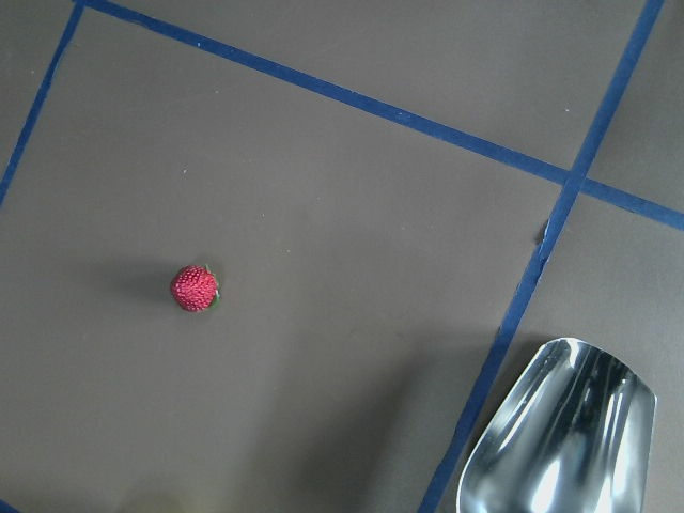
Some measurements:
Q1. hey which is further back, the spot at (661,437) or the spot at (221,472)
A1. the spot at (221,472)

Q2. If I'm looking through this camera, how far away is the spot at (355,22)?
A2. 0.350m

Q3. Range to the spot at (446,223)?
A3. 0.330m

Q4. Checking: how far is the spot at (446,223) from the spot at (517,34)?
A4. 0.134m

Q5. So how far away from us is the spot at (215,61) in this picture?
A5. 0.370m

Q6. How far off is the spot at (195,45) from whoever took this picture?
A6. 0.374m

